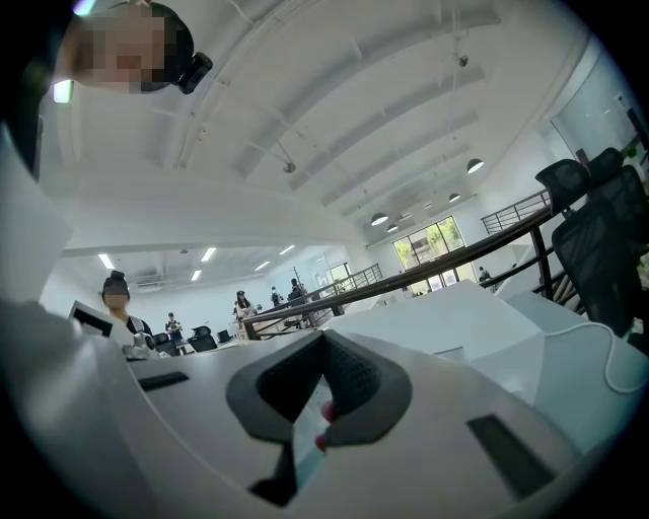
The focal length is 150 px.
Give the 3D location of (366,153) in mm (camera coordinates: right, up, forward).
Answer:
(1062, 2649, 3430)

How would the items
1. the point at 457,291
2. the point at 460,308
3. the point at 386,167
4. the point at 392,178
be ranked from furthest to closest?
1. the point at 392,178
2. the point at 386,167
3. the point at 457,291
4. the point at 460,308

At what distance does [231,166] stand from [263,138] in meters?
0.818

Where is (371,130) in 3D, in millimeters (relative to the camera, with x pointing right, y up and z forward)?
(996, 2714, 2662)

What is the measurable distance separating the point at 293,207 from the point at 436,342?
4047 millimetres

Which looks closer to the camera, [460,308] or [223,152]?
[460,308]

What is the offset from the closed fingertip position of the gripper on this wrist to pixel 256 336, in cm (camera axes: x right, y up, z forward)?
(-86.6, -95.1, 161.4)

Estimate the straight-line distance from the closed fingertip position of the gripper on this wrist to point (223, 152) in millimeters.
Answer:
3237

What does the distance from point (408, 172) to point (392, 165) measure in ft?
3.181

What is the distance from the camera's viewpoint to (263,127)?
1.969 metres

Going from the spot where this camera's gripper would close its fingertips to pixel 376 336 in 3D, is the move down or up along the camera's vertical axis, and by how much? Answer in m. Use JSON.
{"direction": "down", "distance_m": 0.094}

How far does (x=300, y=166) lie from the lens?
3170mm

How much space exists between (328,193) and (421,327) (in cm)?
487.5

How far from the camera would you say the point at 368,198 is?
206.04 inches

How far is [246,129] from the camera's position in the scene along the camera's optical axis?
188.5cm

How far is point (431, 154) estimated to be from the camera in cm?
365.4

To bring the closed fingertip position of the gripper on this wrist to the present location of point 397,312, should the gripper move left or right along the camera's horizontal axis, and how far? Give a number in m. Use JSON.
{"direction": "right", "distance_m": 0.175}

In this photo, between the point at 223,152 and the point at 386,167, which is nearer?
the point at 223,152

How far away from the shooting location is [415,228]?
17.873 feet

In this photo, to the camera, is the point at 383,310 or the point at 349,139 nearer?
the point at 383,310

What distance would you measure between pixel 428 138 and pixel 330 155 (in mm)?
2895

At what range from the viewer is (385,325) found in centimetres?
28.4

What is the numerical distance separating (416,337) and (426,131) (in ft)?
16.553

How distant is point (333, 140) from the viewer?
113.27 inches

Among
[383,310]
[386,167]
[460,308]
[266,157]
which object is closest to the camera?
[460,308]

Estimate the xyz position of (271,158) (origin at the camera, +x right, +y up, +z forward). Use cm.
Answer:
(-107.2, 195.9, 266.2)

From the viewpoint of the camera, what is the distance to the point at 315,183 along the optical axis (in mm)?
3998
